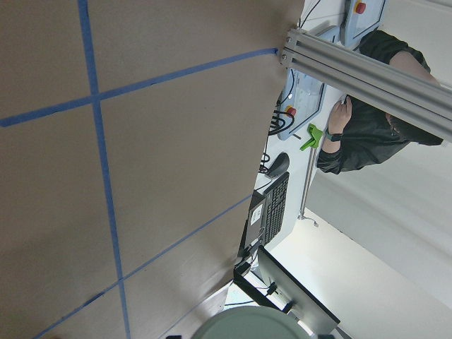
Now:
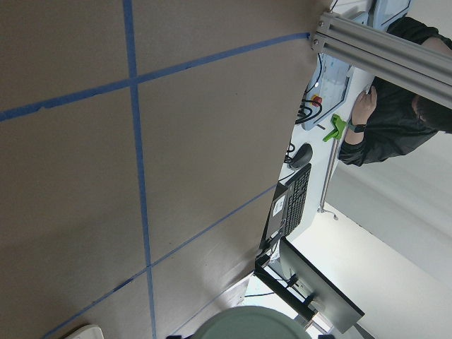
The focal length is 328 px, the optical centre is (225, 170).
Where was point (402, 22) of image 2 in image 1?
[374, 35]
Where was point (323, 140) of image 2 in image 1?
[300, 149]
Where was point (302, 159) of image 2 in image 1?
[279, 168]
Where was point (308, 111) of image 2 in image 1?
[281, 123]
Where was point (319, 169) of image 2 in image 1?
[297, 177]
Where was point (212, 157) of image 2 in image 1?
[182, 170]
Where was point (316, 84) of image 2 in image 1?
[290, 95]
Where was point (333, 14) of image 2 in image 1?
[300, 31]
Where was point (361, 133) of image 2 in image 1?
[338, 142]
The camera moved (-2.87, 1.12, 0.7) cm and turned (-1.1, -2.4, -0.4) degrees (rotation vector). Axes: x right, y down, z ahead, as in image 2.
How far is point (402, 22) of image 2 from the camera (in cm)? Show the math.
In image 1: (374, 35)
Lens distortion: small
Corrected for the turn = (374, 35) rotated by (1.1, 2.4, 0.4) degrees = (393, 26)
Disparity in x = 393 - 402 = -9 px, too small to triangulate
Depth by eye ≈ 109.2 cm
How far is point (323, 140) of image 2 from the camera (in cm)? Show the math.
In image 1: (300, 149)
Lens distortion: small
Corrected for the turn = (300, 149) rotated by (1.1, 2.4, 0.4) degrees = (315, 143)
Disparity in x = 315 - 323 = -8 px, too small to triangulate
Depth by eye ≈ 122.9 cm
